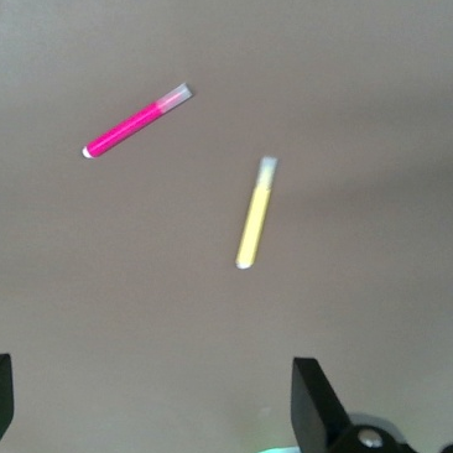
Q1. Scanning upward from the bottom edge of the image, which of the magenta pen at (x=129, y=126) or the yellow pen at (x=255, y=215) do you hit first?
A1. the yellow pen

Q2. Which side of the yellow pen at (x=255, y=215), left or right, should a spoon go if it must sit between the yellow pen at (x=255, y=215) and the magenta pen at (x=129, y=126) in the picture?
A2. left

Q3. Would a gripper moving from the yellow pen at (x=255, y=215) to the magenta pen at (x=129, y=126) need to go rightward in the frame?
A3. no

